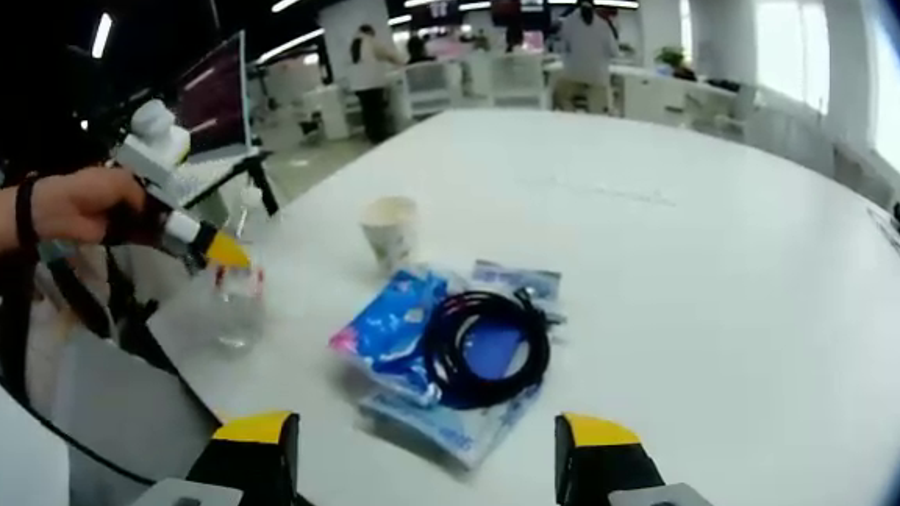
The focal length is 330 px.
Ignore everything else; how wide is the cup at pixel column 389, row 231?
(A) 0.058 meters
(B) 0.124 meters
A
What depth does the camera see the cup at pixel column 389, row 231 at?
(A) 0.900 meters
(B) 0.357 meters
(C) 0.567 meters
B
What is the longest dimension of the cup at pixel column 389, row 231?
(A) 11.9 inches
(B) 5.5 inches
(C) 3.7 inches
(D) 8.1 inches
C
